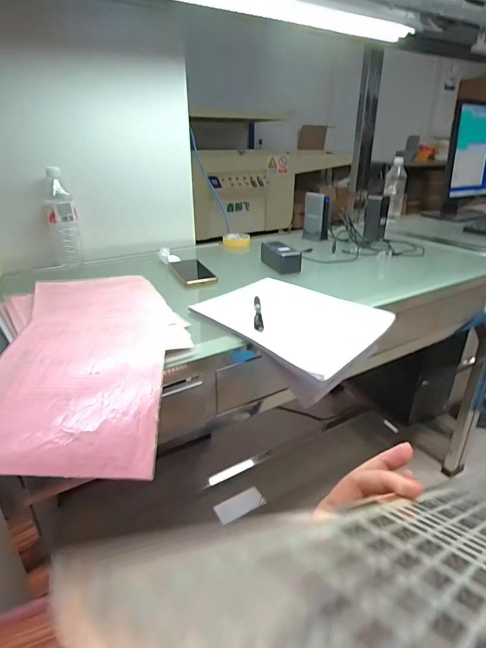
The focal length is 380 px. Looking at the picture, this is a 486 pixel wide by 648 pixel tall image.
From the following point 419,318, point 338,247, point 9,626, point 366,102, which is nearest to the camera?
point 9,626

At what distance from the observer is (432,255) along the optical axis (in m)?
1.535

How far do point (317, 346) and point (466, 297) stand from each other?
1.703ft

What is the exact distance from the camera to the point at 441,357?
1257 mm

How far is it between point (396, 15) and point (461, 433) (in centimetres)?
116.3

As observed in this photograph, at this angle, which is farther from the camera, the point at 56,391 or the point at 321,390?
the point at 321,390

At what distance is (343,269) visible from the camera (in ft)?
4.440

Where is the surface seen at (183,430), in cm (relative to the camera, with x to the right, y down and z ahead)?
(-8.9, 16.1, 57.6)

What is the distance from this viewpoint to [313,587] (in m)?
0.176

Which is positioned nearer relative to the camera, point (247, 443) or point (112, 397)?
point (112, 397)

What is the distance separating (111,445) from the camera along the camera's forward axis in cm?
45.6

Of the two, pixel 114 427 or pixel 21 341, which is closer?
pixel 114 427

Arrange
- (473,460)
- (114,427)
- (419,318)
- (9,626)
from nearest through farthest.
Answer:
(114,427) → (9,626) → (419,318) → (473,460)

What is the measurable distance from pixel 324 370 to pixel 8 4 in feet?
3.551

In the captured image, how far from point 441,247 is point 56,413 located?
5.019 ft

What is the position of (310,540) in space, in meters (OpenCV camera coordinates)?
(0.031, 0.100, 0.176)

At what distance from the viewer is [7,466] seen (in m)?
0.411

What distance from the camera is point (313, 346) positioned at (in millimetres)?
580

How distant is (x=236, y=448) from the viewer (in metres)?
1.278

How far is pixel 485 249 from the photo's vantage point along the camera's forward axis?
1504 mm

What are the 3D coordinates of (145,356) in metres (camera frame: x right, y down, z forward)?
(-0.136, 0.045, 0.531)

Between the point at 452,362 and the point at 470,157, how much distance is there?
73.8 cm

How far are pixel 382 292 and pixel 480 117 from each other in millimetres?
679
